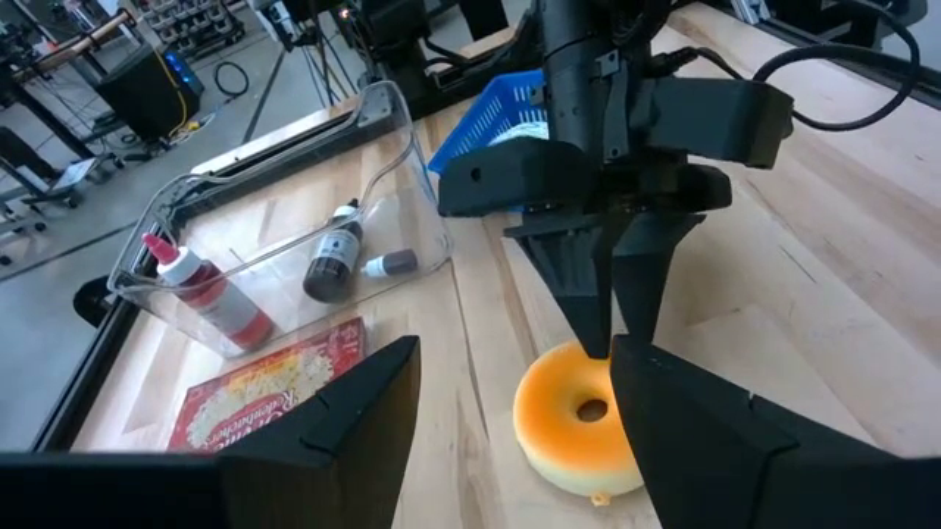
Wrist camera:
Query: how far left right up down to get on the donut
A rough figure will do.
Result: Right by 36 millimeters, down by 99 millimeters
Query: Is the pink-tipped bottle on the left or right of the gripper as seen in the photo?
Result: Left
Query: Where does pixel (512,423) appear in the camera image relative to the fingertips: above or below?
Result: Below
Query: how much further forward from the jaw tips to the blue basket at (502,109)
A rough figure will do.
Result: Approx. 409 millimeters
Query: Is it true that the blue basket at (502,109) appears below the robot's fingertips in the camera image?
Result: No
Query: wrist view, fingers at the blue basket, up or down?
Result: Up
